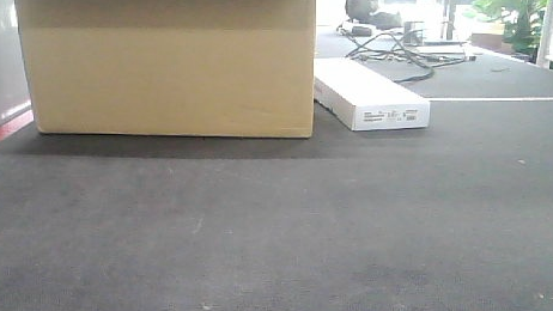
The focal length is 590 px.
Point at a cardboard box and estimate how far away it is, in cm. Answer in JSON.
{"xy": [129, 56], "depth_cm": 92.7}
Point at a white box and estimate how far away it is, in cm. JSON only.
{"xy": [364, 98], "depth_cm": 105.6}
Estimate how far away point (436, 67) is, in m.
1.756
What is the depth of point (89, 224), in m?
0.636
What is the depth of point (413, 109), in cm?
103.8
